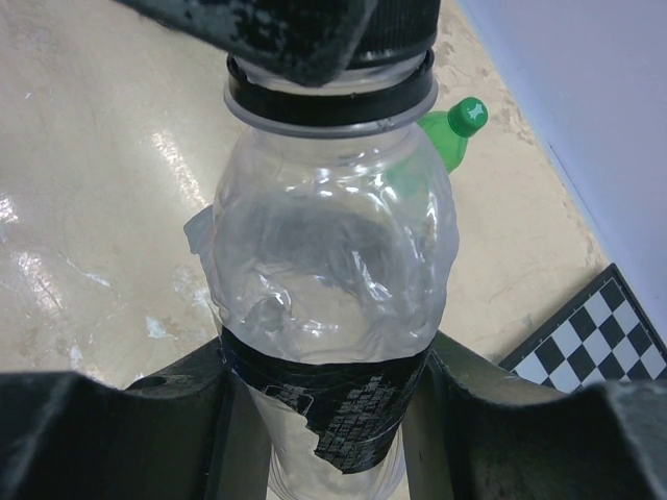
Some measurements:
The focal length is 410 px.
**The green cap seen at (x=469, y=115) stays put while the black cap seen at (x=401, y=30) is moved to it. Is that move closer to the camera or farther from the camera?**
farther

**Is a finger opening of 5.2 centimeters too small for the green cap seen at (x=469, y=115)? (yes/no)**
no

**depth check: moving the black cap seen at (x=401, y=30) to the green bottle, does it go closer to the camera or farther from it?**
farther

